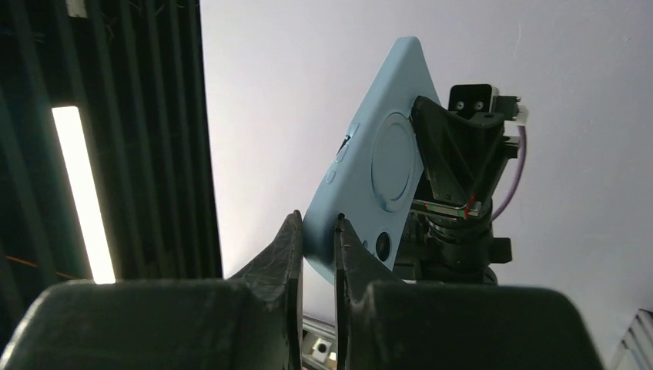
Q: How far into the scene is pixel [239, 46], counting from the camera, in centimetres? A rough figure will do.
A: Somewhere near 71 cm.
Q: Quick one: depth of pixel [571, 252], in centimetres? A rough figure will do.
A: Estimated at 58 cm.
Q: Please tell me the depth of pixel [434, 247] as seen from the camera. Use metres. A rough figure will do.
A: Pixel [434, 247] sits about 0.33 m away.
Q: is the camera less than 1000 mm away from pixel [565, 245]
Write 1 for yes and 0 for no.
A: 1
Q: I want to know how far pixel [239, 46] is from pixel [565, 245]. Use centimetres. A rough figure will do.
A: Estimated: 74 cm.
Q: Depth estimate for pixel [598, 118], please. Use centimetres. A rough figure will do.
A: Its depth is about 50 cm.
